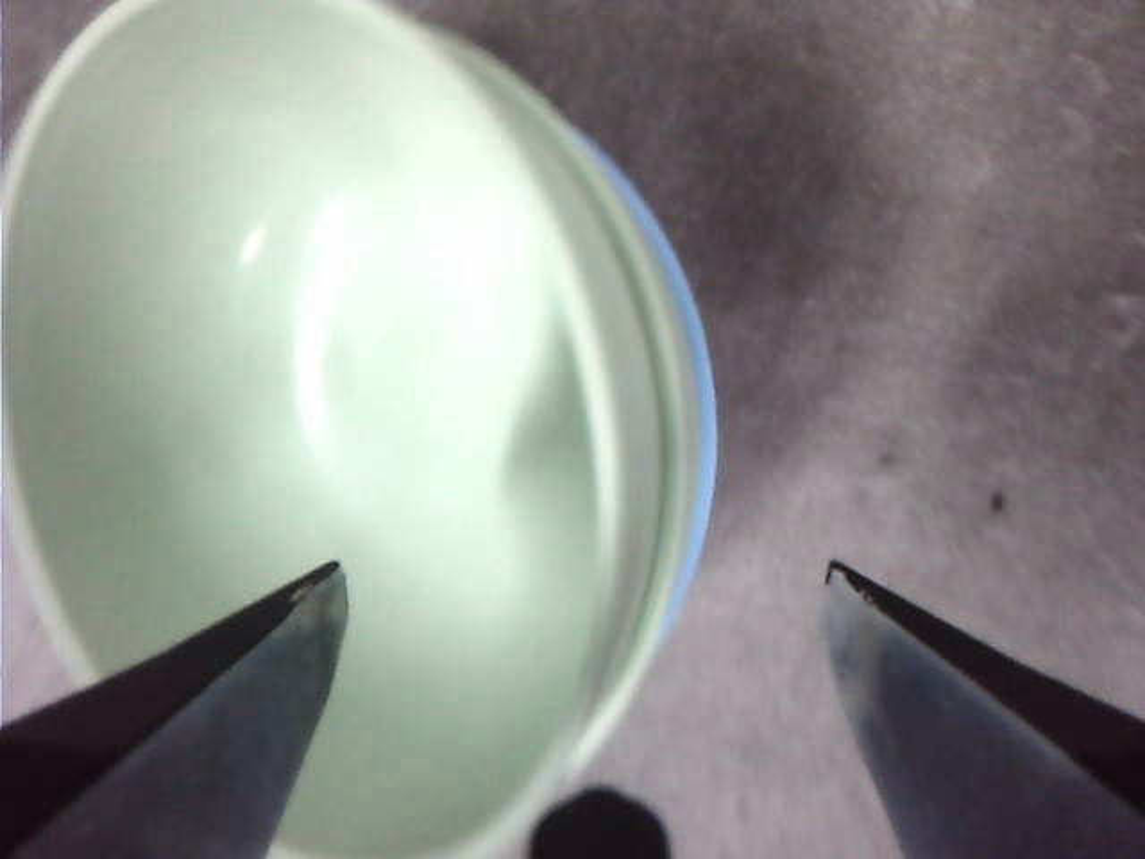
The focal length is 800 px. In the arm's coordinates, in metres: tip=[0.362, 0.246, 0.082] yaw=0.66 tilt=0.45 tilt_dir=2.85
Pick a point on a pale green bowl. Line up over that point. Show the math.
Pale green bowl: at (340, 308)
Going straight down, the gripper lands at: (586, 582)
Gap right in the picture ≈ -0.074 m
Gap up in the picture ≈ 0.053 m
Picture right, in the arm's axes = (cos(yaw), sin(yaw)) = (cos(0.66), sin(0.66)) = (0.790, 0.613)
Picture up, in the arm's axes = (-sin(yaw), cos(yaw)) = (-0.613, 0.790)
Move = gap right × picture right + gap up × picture up = -0.074 × (0.790, 0.613) + 0.053 × (-0.613, 0.790) = (-0.091, -0.003) m
Goal = tip + move = (0.362, 0.246) + (-0.091, -0.003) = (0.271, 0.243) m
Distance to move = √((-0.091)² + (-0.003)²) = 0.091 m
Lined up before moving (within 0.02 m)? 0.091 ≥ 0.02, so no
